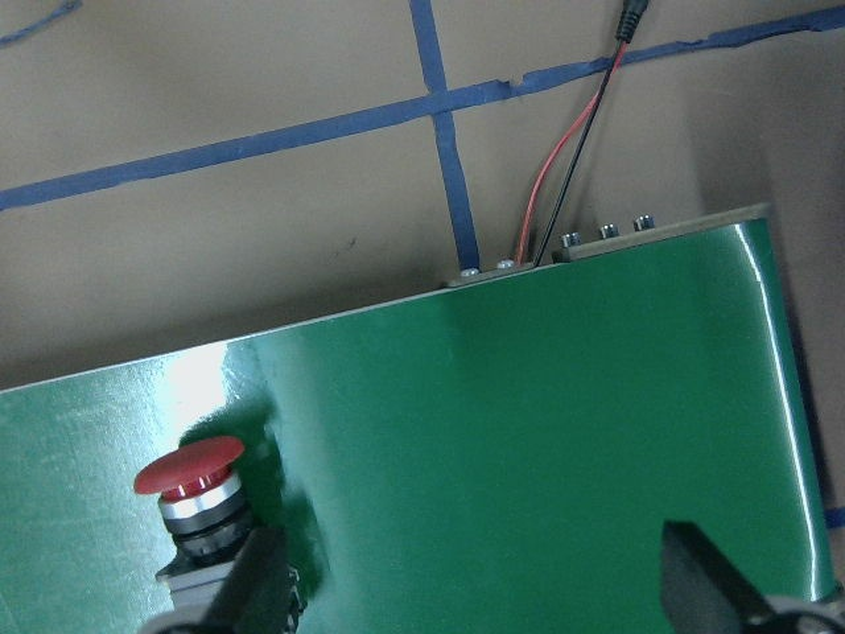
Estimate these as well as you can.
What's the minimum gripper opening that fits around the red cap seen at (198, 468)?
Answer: 2.0 centimeters
